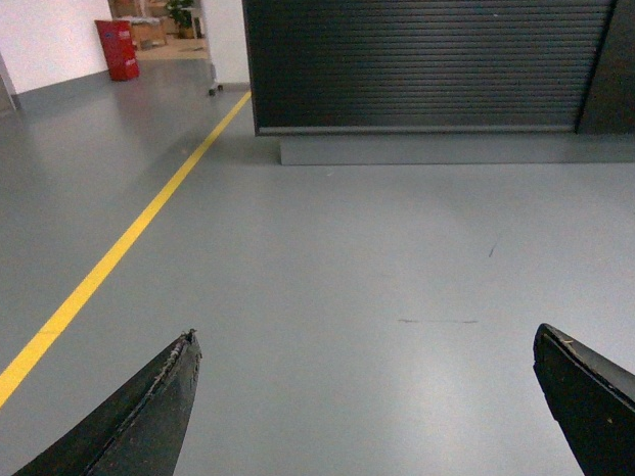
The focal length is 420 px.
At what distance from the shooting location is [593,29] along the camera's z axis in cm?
155.6

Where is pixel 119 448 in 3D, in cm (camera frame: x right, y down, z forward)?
(-3.3, 3.6, 6.8)

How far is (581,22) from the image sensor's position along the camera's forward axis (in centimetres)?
154.8

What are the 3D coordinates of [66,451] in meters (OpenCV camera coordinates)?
(-0.040, 0.034, 0.065)

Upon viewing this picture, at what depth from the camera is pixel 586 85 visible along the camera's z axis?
1651mm

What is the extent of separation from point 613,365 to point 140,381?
0.094m

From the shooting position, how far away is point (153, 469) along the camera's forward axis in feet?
0.259

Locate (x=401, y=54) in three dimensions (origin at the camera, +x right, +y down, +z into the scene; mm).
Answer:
(332, -729, 1639)

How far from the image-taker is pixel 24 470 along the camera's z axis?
0.208 ft

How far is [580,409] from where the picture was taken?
3.15 inches

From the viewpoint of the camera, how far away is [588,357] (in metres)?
0.081

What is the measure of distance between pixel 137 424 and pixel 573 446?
0.287 ft

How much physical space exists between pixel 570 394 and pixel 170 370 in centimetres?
8.3

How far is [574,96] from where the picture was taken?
167.4 cm

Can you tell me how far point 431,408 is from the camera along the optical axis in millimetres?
751
